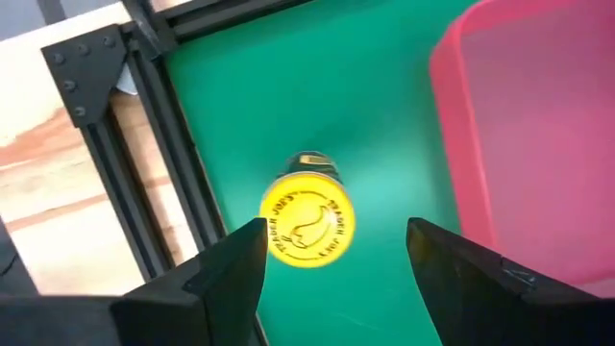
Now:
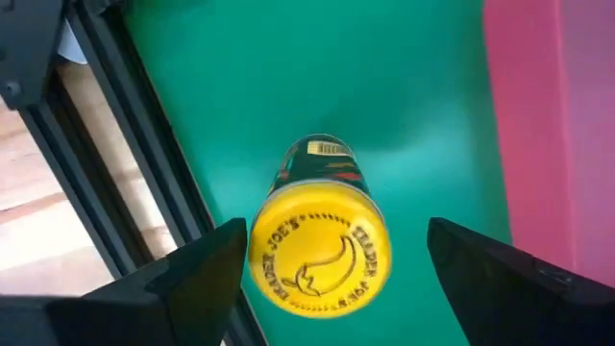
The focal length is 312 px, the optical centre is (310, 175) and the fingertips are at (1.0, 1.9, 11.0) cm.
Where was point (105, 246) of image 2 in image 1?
[134, 239]
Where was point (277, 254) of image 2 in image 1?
[278, 218]
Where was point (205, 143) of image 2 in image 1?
[220, 157]
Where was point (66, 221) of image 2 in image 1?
[103, 219]
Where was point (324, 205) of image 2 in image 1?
[310, 186]
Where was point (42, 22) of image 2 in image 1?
[109, 65]
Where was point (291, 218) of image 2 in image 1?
[288, 194]
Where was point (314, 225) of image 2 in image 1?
[303, 198]
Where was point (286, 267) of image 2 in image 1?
[284, 227]
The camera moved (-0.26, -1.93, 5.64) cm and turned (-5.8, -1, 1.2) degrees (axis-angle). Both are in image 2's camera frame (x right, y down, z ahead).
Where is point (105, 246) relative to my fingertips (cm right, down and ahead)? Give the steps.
Match in image 1: (134, 239)
Lens distortion: small
With the camera's turn undone = (134, 239) rotated by (5.8, 1, -1.2) degrees = (145, 210)
Shift in x = 145 - 105 = 40 px
Pixels from centre = 145 - 310 = -165 px
Depth = (focal length · move right - pixels from centre · move ahead) / shift = (312 · (-0.26) - (-165) · 5.64) / 40 = (-81.12 - (-930.6)) / 40 = 849.48 / 40 = 21.2 cm
Right of the camera ≈ -14.1 cm
Down from the camera ≈ 4.9 cm
From the fingertips = (right, down, depth) - fingertips = (-14.1, 4.9, 21.2) - (1.0, 1.9, 11.0) = (-15.1, 3.0, 10.2) cm
Is that point where the fingertips would close? no
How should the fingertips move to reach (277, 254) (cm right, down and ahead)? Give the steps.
Match in image 1: (278, 218)
Lens distortion: small
With the camera's turn undone = (278, 218) rotated by (5.8, 1, -1.2) degrees = (284, 187)
Shift in y = 187 - 254 = -67 px
Pixels from centre = 187 - 175 = 12 px
Depth = (focal length · move down - pixels from centre · move ahead) / shift = (312 · (-1.93) - 12 · 5.64) / (-67) = (-602.16 - 67.68) / (-67) = -669.84 / (-67) = 10.0 cm
Right of the camera = (x - centre x) · depth / focal length = (277 - 310) · 10.0 / 312 = -1.1 cm
Down from the camera = (y - centre y) · depth / focal length = (254 - 175) · 10.0 / 312 = 2.5 cm
From the fingertips = (right, down, depth) - fingertips = (-1.1, 2.5, 10.0) - (1.0, 1.9, 11.0) = (-2.1, 0.6, -1.0) cm
Is that point where the fingertips would close? maybe
